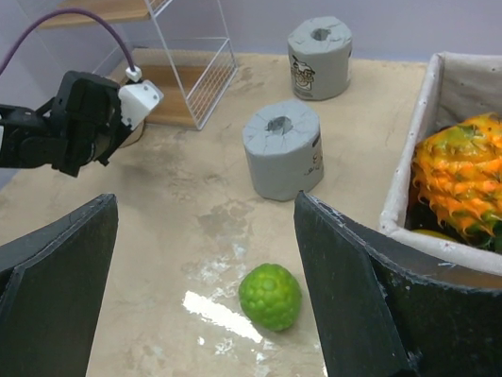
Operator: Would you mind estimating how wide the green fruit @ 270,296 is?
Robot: 0.072 metres.
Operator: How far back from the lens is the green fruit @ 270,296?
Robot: 0.414 metres.
